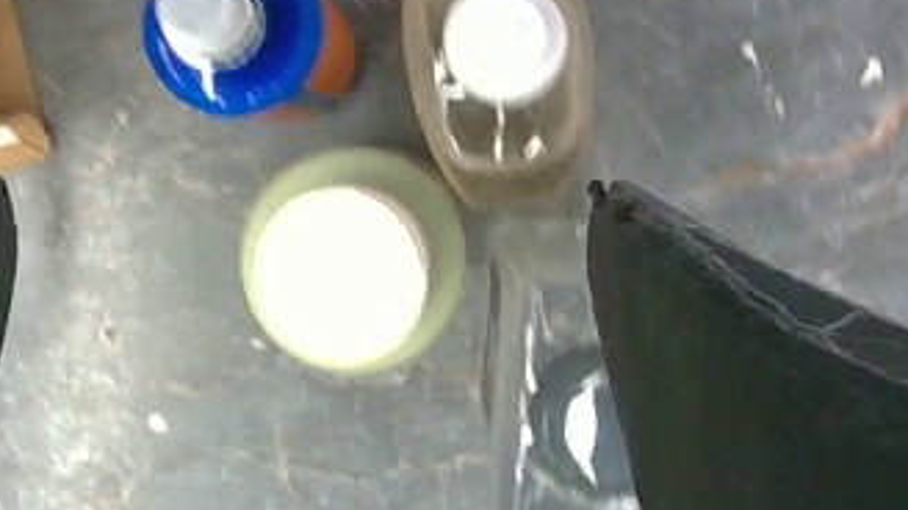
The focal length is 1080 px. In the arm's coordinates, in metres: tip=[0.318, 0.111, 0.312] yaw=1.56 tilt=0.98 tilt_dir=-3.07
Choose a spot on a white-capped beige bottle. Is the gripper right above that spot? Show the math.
White-capped beige bottle: at (496, 34)
Going straight down, the gripper lands at: (372, 202)
Gap right in the picture ≈ 0.033 m
Gap up in the picture ≈ 0.041 m
Picture right, in the arm's axes = (cos(yaw), sin(yaw)) = (cos(1.56), sin(1.56)) = (0.011, 1.000)
Picture up, in the arm's axes = (-sin(yaw), cos(yaw)) = (-1.000, 0.011)
Move = gap right · picture right + gap up · picture up = 0.033 · (0.011, 1.000) + 0.041 · (-1.000, 0.011) = (-0.041, 0.033) m
Goal = tip + move = (0.318, 0.111) + (-0.041, 0.033) = (0.277, 0.144) m
Length of the move = √((-0.041)² + 0.033²) = 0.053 m
Lined up (within 0.02 m)? 0.053 ≥ 0.02, so no
